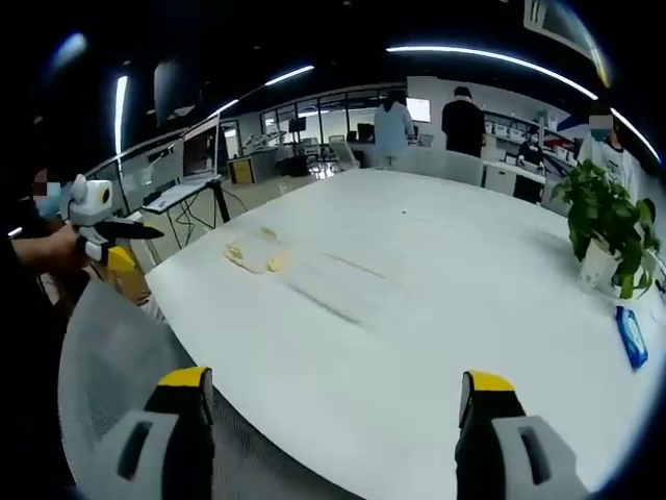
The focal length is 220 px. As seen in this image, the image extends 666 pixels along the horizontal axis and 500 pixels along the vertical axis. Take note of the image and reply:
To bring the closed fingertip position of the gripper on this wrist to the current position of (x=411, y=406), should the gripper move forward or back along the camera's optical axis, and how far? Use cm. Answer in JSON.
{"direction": "forward", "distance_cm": 5.7}

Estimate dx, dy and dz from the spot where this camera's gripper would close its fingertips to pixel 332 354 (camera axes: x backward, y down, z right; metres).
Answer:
(-0.125, 0.052, -0.013)

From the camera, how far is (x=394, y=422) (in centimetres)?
17.4

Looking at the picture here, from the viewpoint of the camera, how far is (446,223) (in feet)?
1.73

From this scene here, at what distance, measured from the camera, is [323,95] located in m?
4.50

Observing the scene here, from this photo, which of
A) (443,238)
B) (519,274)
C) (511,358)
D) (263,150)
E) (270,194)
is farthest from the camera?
(263,150)

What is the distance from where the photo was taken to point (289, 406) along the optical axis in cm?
19.8

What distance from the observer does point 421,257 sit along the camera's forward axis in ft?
1.33

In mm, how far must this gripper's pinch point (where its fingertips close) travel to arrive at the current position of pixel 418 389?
135

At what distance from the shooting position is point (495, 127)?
287.6 cm

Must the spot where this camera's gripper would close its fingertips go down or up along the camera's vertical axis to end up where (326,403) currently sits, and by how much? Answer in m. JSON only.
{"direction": "down", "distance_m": 0.090}

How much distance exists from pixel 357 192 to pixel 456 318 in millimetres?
646

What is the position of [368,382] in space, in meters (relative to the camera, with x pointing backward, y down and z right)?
(-0.217, 0.129, 0.038)

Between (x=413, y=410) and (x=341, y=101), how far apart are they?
6129 mm

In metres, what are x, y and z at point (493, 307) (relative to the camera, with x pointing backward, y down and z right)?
(-0.276, 0.066, 0.253)

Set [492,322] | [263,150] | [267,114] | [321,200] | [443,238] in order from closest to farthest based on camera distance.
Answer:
[492,322] → [443,238] → [321,200] → [263,150] → [267,114]

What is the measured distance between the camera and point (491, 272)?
1.135 feet

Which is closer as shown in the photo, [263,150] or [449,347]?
[449,347]

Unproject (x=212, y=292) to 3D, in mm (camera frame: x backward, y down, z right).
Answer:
(-369, 49, -231)

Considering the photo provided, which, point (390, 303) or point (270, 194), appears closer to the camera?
point (390, 303)

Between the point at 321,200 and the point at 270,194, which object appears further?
the point at 270,194

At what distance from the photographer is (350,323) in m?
0.29

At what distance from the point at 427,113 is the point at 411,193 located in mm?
2547

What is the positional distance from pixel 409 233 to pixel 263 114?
679.8 cm

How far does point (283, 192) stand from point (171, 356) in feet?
12.35

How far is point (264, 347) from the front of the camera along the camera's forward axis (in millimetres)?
267

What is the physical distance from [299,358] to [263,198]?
144.65 inches
